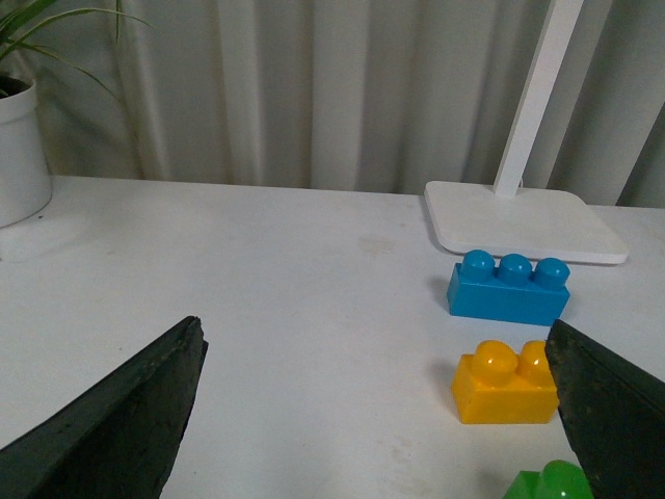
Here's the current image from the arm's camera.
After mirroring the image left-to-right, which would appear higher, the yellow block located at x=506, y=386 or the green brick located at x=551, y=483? The yellow block
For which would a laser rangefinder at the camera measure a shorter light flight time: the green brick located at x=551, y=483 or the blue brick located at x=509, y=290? The green brick
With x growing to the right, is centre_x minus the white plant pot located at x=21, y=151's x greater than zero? Yes
